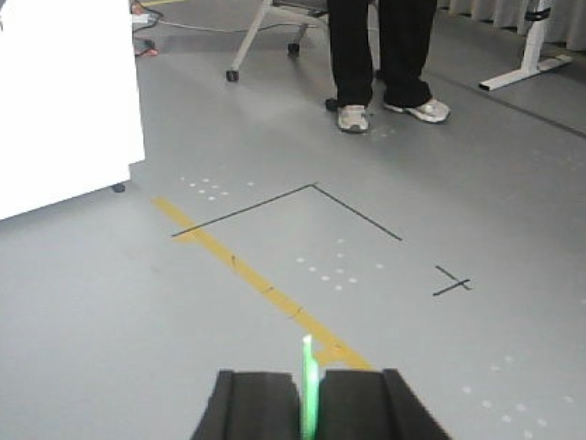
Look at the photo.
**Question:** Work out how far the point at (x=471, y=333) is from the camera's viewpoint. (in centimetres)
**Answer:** Its depth is about 167.7 centimetres.

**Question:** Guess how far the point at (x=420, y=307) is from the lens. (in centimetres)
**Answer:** Estimated at 175.4 centimetres.

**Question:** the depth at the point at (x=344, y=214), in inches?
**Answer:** 83.7 inches, roughly.

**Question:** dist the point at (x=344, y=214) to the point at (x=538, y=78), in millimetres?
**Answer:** It's about 1556 millimetres.

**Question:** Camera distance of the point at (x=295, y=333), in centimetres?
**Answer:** Estimated at 165.1 centimetres.

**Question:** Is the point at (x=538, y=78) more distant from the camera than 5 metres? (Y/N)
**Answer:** N

